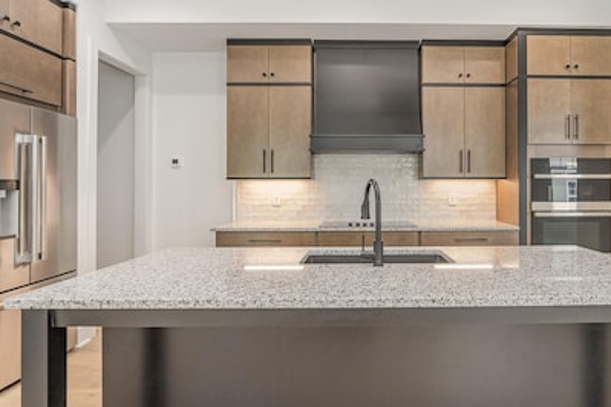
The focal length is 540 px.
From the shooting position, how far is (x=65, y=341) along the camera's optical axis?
1861 millimetres

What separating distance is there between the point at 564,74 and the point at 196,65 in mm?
3441

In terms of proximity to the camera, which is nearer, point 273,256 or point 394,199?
point 273,256

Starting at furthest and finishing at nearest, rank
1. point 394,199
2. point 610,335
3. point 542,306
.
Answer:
point 394,199
point 610,335
point 542,306

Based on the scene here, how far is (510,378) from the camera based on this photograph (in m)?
2.08

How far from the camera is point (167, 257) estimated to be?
101 inches

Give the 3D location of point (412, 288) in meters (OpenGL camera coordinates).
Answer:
(0.35, -0.27, -1.72)

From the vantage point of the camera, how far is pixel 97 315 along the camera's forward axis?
1735 millimetres

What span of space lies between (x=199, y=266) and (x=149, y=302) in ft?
1.97

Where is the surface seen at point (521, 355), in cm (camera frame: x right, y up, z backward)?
(85, -60, -207)

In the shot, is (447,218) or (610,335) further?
(447,218)

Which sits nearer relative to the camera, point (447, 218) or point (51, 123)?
point (51, 123)

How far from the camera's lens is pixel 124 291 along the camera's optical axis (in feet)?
5.85

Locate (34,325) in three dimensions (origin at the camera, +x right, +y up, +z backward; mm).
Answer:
(-813, -366, -1761)

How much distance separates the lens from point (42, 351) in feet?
5.82

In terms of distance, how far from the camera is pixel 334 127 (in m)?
4.83

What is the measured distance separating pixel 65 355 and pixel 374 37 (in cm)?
369

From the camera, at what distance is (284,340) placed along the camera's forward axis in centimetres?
215

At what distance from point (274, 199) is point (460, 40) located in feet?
7.44

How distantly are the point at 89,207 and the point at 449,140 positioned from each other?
117 inches

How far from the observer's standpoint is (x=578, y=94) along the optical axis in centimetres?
426

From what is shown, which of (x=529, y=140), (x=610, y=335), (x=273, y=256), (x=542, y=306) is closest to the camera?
(x=542, y=306)

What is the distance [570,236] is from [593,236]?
191 mm
